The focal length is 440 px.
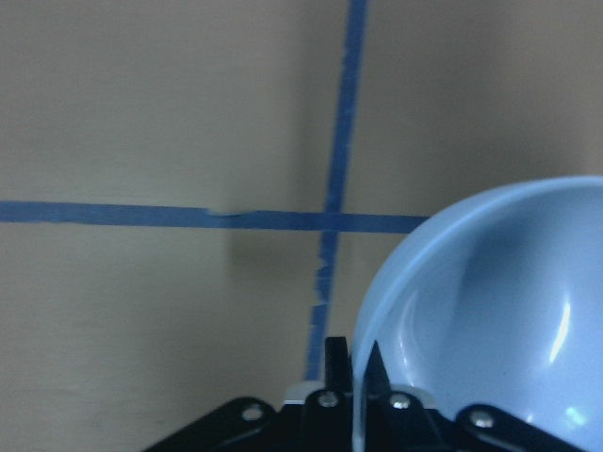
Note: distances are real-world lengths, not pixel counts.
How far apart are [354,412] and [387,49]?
18.2 cm

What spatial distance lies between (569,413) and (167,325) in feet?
0.65

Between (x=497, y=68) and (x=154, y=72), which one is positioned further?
(x=497, y=68)

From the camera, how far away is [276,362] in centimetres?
25.1

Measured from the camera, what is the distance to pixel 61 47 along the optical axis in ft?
0.66

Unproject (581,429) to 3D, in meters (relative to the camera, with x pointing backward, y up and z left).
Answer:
(-0.188, -0.087, -0.120)

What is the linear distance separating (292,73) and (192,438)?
0.18 m

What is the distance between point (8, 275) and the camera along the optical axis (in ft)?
0.71

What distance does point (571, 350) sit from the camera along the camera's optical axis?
199 mm

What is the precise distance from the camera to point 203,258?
23.2cm

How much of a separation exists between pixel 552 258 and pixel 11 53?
0.860ft

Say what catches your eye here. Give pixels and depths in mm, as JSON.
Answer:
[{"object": "blue bowl", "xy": [490, 320], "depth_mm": 204}]

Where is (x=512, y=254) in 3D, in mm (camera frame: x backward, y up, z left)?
(-197, -12, -94)

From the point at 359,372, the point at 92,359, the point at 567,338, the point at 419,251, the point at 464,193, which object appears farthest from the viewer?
the point at 464,193

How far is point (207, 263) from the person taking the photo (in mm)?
233

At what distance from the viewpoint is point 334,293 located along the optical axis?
25.0cm

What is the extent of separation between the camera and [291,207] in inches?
9.30

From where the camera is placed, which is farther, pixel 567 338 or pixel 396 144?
pixel 396 144
